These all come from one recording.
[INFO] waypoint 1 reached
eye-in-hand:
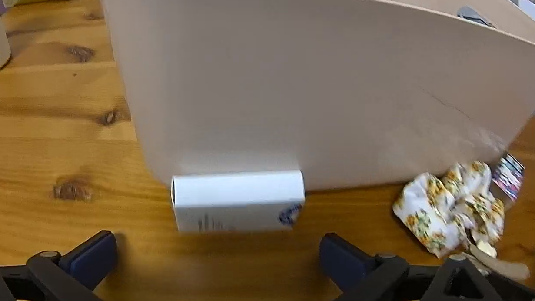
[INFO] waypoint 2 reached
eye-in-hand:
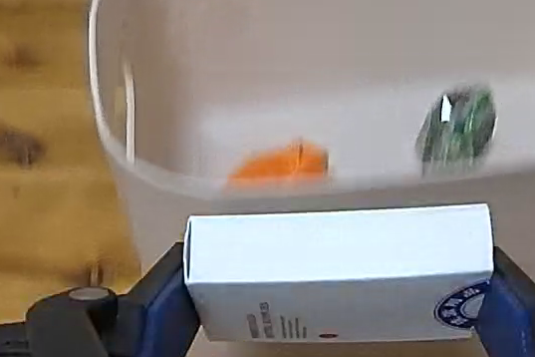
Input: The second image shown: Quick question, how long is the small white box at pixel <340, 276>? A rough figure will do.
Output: 2 in
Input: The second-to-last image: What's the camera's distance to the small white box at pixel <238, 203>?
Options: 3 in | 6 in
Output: 6 in
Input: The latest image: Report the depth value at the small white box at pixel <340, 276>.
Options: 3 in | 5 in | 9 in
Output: 5 in
